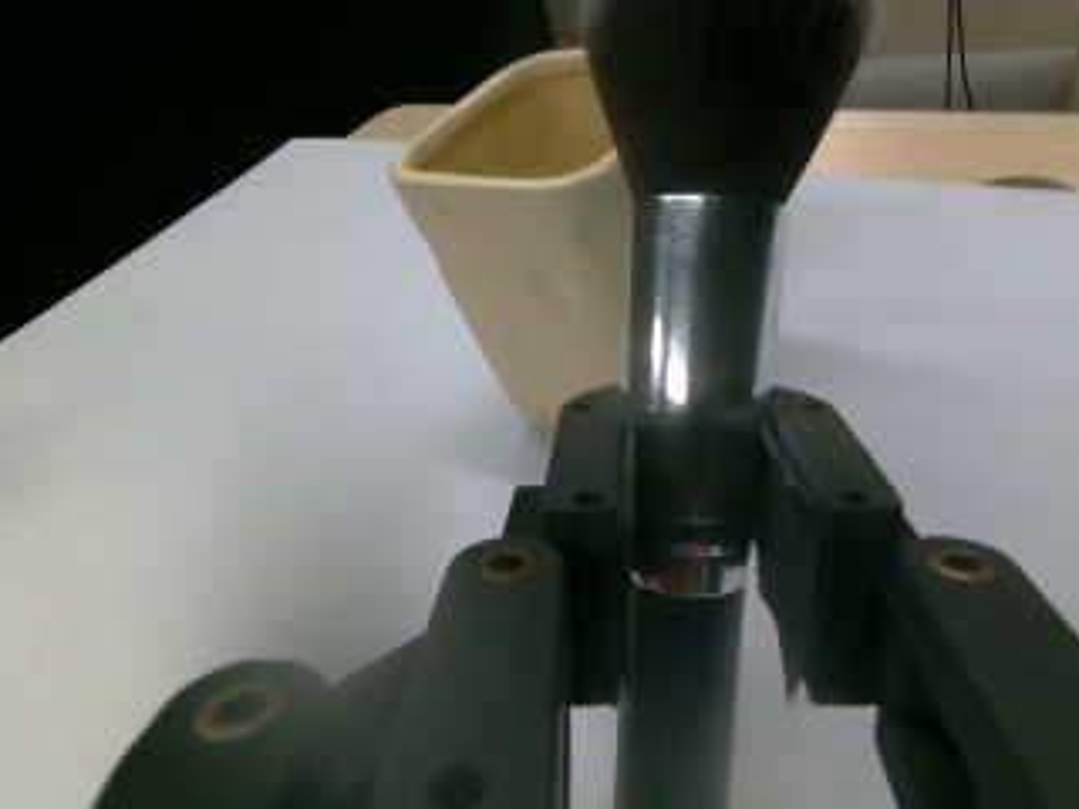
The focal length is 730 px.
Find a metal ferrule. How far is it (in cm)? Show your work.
Pixel: (703, 321)
Opposite edges: (688, 595), (708, 198)
Span in pixels = √((708 - 688)² + (595 - 198)²) = 398 px
Real span ≈ 4.5 cm
Depth = focal length · real span / span in pixels = 730 · 4.5 / 398 = 8.3 cm
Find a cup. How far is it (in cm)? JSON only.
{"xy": [504, 210], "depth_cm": 19.0}
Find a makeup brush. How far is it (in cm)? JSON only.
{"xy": [723, 75], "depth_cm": 7.1}
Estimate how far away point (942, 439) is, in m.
0.23
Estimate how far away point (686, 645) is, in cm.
8.7
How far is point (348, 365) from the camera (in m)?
0.34
